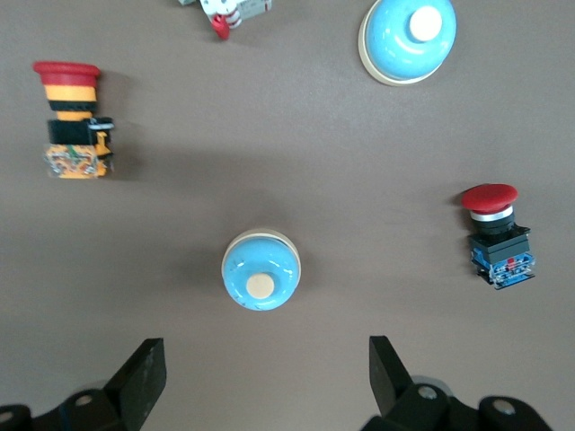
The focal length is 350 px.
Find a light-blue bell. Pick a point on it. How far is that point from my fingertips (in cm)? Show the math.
Where the fingertips would meet: at (266, 343), depth: about 16.4 cm
Light-blue bell: at (406, 39), depth: about 22.0 cm
Ahead = object depth - fingertip depth = 22.0 - 16.4 = 5.6 cm
Right of the fingertips: about 8.6 cm
Down from the fingertips: about -17.3 cm
Straight-line distance = sqrt(ahead^2 + right^2 + down^2) = sqrt(5.6^2 + 8.6^2 + (-17.3)^2) = 20.1 cm
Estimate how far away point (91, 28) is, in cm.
24.3
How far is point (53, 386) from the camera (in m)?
0.312
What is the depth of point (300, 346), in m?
0.311
